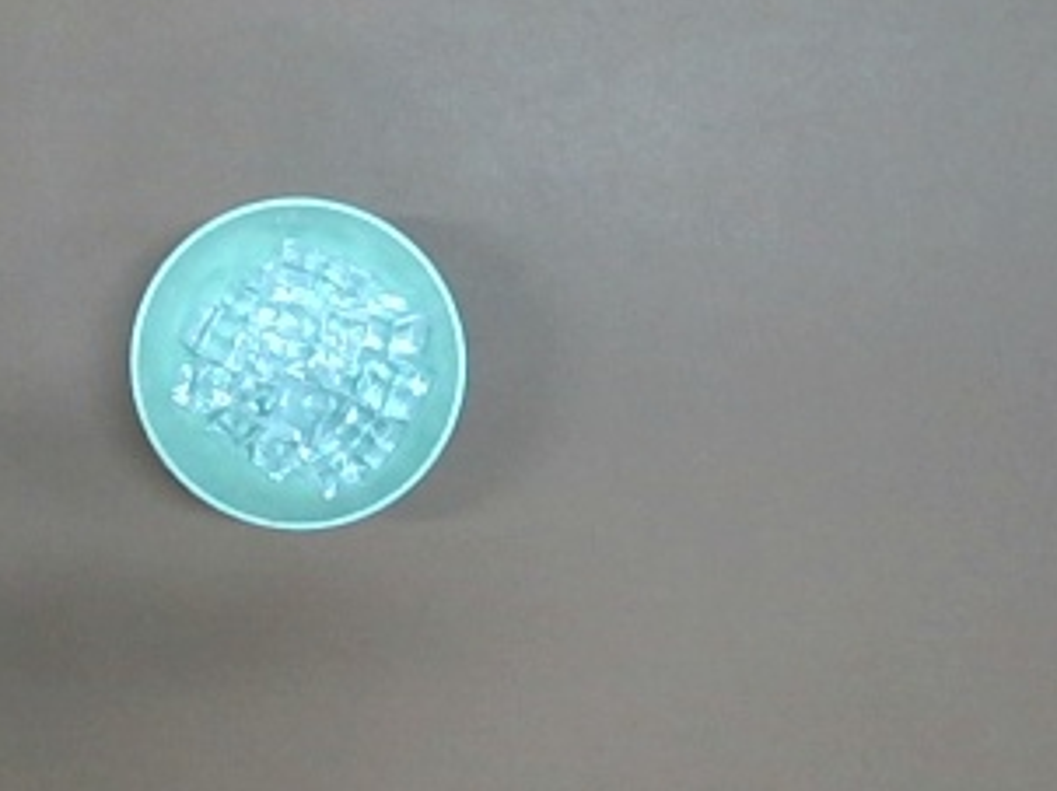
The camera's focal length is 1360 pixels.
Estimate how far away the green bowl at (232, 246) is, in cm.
56.1
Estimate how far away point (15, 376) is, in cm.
59.2
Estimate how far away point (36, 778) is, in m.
0.617
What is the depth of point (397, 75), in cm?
58.7
